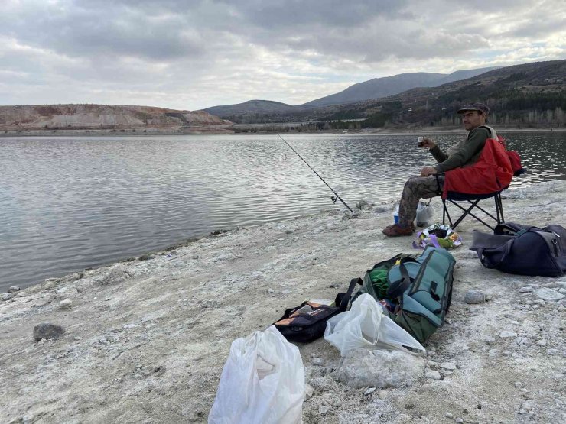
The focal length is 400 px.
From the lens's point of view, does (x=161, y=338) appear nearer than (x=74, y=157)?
Yes

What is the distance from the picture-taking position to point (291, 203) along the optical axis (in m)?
17.2

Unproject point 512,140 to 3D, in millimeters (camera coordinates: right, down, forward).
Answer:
(32432, -10145, 57094)

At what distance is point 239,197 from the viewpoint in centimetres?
1872

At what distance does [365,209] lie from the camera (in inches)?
477

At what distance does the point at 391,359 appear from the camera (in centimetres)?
302

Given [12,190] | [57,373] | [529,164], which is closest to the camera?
[57,373]

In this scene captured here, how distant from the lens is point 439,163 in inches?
261

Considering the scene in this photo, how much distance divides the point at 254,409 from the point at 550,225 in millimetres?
4296

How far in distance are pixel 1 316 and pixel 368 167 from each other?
27.1m

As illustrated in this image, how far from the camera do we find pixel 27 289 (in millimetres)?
8102

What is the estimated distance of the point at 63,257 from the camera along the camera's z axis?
10469 mm

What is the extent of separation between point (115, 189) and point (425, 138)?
1830cm

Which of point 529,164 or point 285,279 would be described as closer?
point 285,279

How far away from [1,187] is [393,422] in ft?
83.2

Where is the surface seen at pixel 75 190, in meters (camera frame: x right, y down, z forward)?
(-10.75, -1.11, 20.94)

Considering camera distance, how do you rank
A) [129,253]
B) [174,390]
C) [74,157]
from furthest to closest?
[74,157]
[129,253]
[174,390]

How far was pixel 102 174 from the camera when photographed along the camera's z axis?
2817 centimetres

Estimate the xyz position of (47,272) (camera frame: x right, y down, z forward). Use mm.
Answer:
(-5490, 1411, 9445)

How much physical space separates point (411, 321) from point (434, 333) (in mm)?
306

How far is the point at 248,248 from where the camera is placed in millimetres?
9148

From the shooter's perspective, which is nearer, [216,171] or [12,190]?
[12,190]

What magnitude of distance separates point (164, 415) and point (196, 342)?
1173mm
